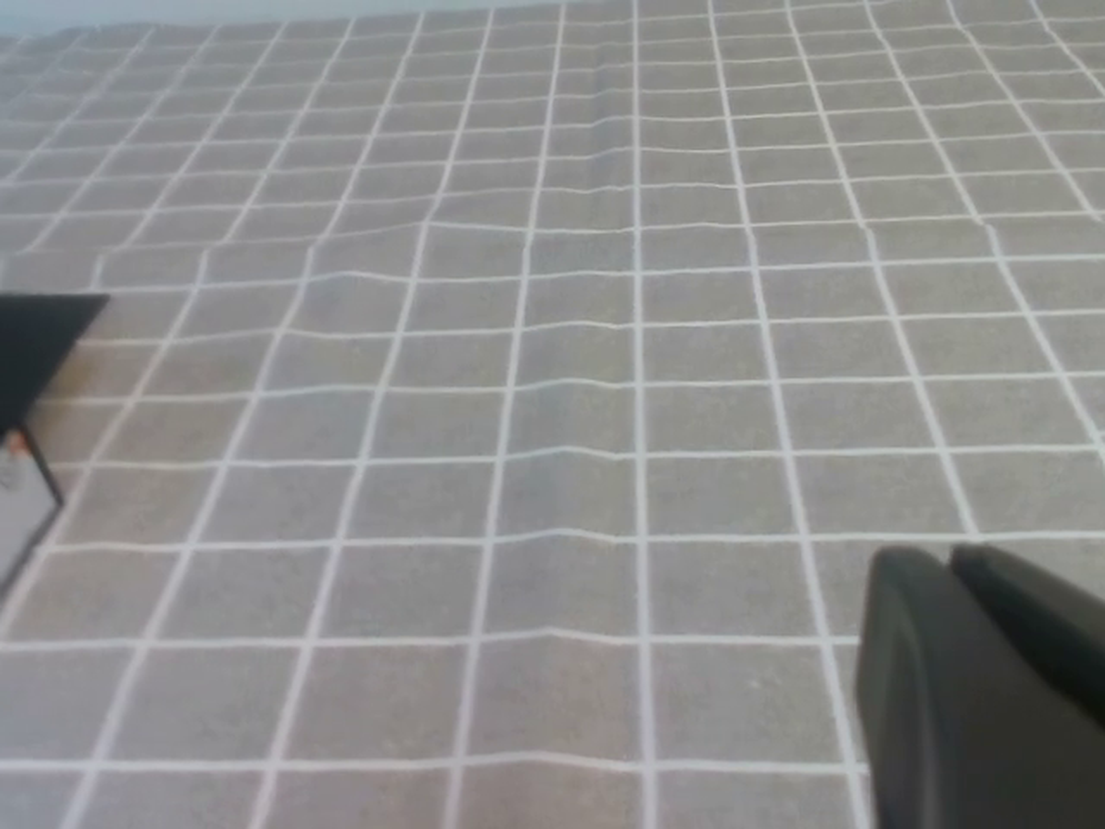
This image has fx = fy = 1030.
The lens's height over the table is 0.234 m.
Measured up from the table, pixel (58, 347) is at 0.035 m.
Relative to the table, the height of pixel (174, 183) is 0.000 m.
